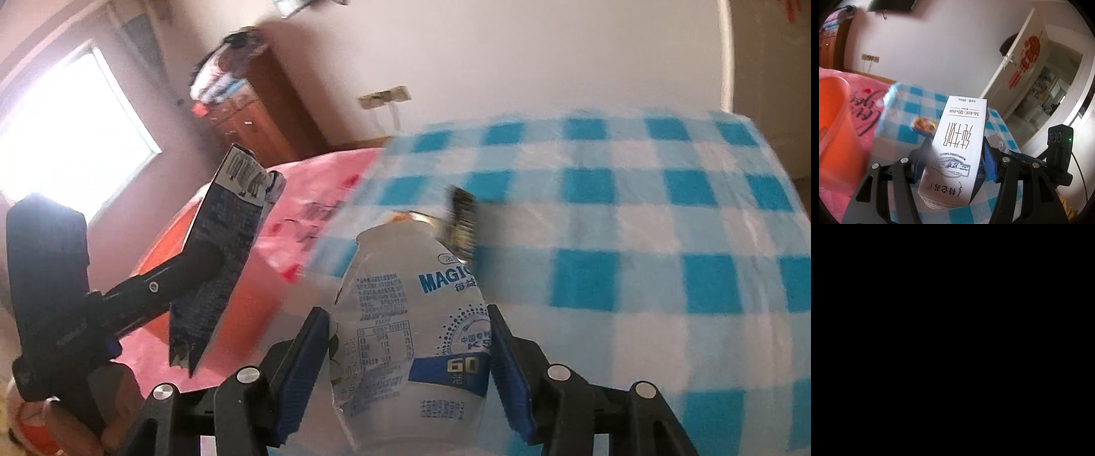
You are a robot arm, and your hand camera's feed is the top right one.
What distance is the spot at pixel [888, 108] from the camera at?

about 28 centimetres

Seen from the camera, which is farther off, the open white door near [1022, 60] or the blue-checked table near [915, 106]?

the open white door

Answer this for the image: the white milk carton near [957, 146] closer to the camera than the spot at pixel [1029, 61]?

yes

